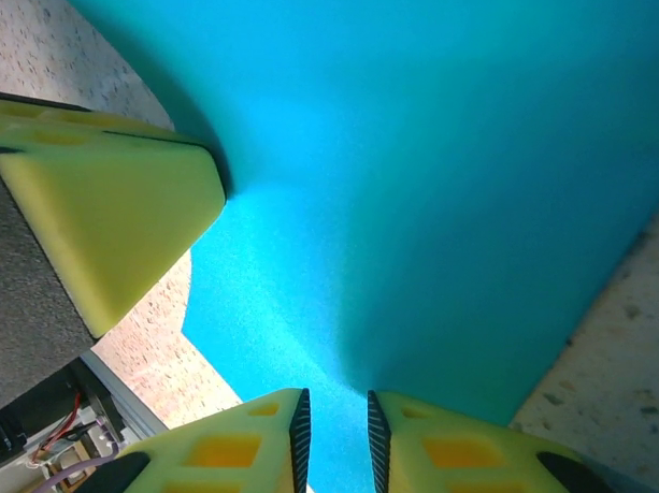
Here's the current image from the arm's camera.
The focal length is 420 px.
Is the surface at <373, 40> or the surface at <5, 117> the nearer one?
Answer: The surface at <373, 40>.
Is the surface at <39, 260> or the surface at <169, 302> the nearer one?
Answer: The surface at <39, 260>.
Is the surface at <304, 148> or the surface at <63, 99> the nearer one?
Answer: The surface at <304, 148>.
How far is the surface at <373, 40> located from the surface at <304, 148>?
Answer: ~0.9 inches.
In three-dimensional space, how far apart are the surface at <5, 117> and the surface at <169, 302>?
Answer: ~3.7 inches.
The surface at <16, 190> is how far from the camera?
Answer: ~2.4 inches.
